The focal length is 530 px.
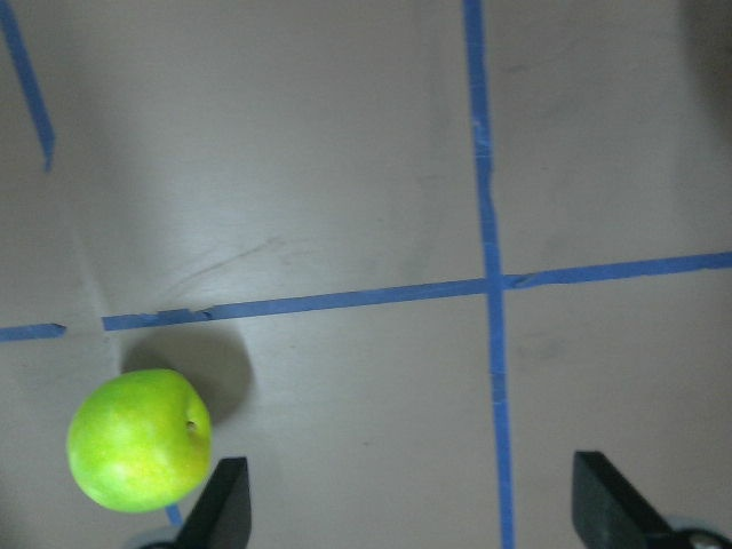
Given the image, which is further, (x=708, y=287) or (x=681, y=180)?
(x=708, y=287)

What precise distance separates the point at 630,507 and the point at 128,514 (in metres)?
0.393

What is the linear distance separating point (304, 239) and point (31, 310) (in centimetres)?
18.5

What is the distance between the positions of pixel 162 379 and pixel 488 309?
20.0 cm

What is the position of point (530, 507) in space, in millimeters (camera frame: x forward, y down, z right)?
(379, 166, 115)

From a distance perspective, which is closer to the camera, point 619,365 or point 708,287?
point 708,287

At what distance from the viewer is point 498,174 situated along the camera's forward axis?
0.965 ft

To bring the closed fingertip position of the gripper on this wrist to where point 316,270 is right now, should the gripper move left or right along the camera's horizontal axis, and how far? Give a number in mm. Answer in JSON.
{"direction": "left", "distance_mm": 43}

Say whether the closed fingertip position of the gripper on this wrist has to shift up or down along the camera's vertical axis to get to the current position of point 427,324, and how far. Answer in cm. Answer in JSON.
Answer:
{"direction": "up", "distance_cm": 2.7}

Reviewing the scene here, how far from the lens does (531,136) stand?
0.939 ft

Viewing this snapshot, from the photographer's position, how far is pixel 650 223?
11.83 inches

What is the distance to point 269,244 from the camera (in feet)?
1.033

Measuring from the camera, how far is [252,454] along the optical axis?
374mm

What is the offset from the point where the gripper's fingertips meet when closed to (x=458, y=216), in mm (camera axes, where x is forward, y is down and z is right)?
(144, -91, 39)

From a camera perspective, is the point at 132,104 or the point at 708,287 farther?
the point at 708,287

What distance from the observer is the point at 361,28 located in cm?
27.1

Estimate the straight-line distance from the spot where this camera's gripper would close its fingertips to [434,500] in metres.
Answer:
0.246

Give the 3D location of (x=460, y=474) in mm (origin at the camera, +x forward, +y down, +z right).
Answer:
(371, 139, 64)

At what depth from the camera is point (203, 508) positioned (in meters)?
0.118

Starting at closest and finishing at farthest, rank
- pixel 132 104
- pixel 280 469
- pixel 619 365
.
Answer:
pixel 132 104
pixel 619 365
pixel 280 469

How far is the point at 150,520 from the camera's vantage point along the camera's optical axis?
0.401 m

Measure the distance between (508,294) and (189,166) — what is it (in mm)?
200

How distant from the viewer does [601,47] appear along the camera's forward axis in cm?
26.9

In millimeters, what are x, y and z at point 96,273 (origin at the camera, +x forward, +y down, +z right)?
(328, 0, -168)

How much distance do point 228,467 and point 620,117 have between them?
259 millimetres

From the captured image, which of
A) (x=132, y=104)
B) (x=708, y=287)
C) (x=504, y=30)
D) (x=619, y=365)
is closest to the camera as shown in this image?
(x=504, y=30)

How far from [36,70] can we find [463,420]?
32.7cm
